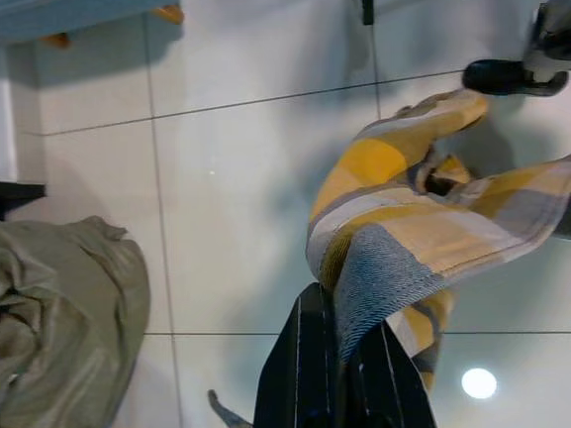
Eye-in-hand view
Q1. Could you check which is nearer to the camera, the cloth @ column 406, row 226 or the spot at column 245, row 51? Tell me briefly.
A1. The cloth @ column 406, row 226, by the look of it.

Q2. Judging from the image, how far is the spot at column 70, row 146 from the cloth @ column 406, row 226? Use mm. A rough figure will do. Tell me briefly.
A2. I get 1184mm.

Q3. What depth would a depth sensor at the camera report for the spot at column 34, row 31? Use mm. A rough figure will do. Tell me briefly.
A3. 856mm or so.

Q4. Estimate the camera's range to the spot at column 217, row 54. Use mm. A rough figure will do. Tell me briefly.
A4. Somewhere near 990mm.

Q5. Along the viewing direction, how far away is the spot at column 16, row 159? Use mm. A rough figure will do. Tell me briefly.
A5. Around 1032mm.

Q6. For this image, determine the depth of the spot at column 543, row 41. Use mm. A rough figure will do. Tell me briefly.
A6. 524mm from the camera.

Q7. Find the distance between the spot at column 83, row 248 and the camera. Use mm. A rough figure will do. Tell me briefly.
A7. 923mm, roughly.

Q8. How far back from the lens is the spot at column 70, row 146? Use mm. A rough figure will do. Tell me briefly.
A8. It's about 1089mm away.

